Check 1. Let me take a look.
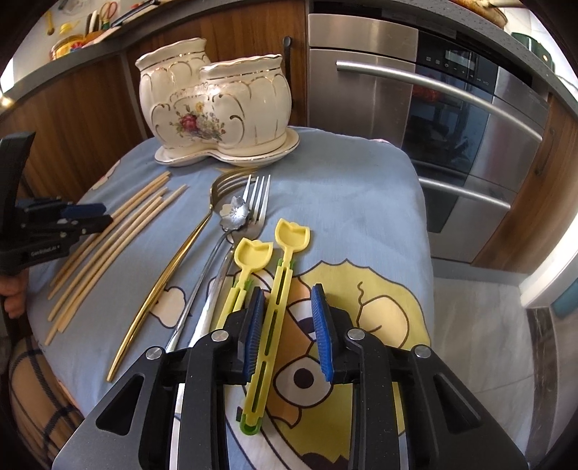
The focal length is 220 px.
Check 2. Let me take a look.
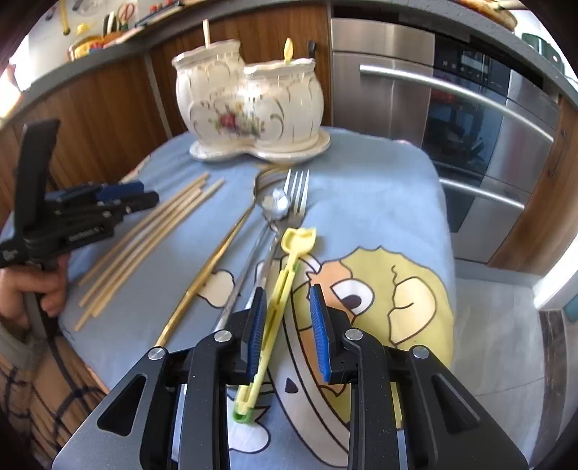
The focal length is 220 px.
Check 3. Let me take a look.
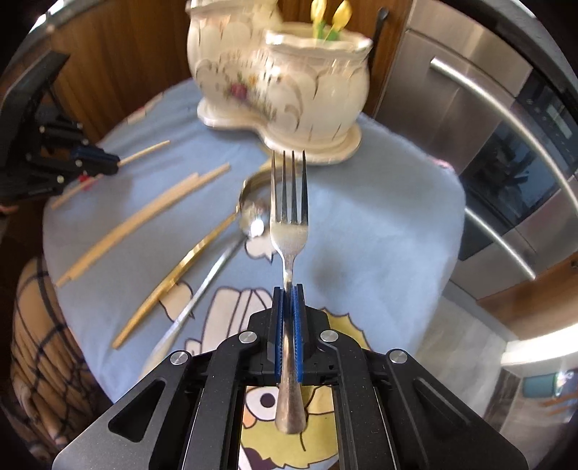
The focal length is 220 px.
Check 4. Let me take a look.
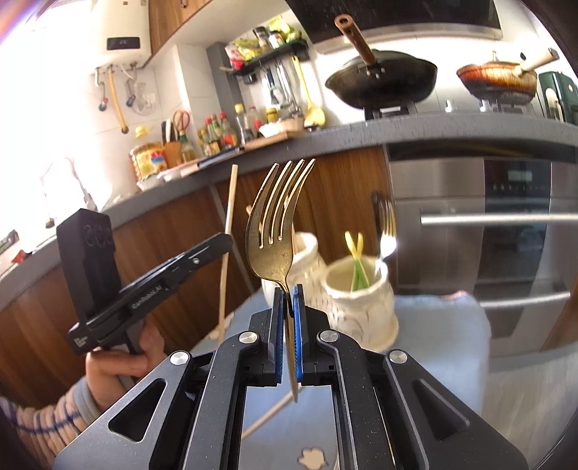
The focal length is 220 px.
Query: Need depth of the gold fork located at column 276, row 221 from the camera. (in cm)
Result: 12.4 cm.
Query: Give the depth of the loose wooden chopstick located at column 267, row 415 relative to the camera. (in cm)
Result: 21.0 cm.
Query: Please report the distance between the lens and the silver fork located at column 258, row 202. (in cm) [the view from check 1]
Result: 18.3 cm.
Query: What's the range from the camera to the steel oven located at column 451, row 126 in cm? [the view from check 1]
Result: 32.6 cm.
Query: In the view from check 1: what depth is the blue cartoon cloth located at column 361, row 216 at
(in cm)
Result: 17.3 cm.
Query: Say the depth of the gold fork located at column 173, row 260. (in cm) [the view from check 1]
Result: 14.5 cm.
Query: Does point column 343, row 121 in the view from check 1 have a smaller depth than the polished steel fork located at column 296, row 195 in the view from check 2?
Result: No.
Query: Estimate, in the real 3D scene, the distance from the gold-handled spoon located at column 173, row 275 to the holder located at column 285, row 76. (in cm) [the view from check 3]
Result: 16.0 cm.
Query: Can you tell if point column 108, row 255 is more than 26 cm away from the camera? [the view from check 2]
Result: No.
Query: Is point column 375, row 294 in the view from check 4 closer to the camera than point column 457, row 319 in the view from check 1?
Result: Yes.
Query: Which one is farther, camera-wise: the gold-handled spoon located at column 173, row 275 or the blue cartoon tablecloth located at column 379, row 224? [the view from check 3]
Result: The blue cartoon tablecloth.
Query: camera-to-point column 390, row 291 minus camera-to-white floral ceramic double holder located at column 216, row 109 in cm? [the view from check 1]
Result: -3.9 cm.
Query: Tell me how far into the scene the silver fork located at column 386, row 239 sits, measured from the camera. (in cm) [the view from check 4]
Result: 25.0 cm.
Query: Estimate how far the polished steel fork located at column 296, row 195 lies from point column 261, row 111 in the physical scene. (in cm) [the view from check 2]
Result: 9.0 cm.
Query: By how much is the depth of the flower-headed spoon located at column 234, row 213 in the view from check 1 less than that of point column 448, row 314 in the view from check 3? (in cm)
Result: 46.4 cm.
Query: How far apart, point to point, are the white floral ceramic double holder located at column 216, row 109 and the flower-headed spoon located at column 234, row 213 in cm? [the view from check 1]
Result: 9.8 cm.
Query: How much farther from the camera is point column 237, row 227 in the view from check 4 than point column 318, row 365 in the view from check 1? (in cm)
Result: 55.0 cm.
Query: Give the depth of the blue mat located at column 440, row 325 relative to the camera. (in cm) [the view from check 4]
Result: 25.2 cm.
